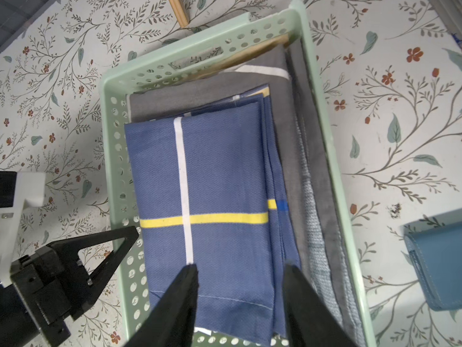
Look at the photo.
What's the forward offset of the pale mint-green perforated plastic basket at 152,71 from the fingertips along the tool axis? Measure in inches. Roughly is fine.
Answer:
9 in
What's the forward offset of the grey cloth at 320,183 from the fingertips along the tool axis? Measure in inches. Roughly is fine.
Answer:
4 in
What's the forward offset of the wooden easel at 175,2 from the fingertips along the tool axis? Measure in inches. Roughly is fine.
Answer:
11 in
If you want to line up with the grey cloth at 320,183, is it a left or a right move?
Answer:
right
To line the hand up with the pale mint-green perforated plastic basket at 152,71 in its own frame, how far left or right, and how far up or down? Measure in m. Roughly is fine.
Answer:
left by 0.12 m; up by 0.06 m
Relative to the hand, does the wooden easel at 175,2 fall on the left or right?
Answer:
left
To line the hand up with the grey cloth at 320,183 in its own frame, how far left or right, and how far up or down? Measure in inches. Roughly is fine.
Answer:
right by 3 in; down by 1 in
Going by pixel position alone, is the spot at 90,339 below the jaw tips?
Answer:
yes
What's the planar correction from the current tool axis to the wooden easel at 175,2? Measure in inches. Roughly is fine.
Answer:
left by 4 in; up by 5 in
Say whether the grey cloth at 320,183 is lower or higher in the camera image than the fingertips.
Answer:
higher
